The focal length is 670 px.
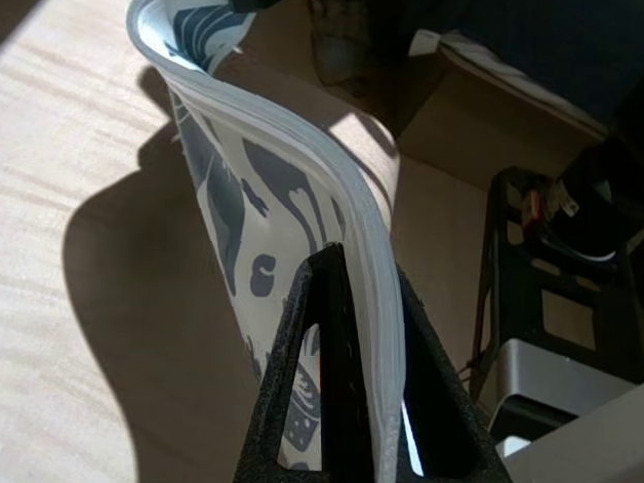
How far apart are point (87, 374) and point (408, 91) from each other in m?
1.478

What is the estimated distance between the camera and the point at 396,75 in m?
1.716

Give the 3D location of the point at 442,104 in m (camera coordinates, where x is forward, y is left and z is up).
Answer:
(1.517, -0.263, 0.301)

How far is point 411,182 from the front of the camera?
158.9 centimetres

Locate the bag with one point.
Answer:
[259, 168]

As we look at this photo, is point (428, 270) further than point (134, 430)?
Yes

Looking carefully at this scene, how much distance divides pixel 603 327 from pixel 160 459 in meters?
0.488

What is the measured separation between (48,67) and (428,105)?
129.6 cm

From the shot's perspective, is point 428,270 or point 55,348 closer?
point 55,348

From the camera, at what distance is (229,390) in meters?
0.247

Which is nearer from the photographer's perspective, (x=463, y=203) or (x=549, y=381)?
(x=549, y=381)

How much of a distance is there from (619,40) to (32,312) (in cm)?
136.5

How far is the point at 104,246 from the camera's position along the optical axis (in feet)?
0.850

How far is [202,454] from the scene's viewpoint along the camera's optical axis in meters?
0.227

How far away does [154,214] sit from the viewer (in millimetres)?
279

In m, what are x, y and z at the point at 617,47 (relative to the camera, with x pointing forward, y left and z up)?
(1.356, -0.573, 0.375)

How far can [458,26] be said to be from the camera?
4.447ft

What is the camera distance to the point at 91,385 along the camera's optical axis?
0.224 metres
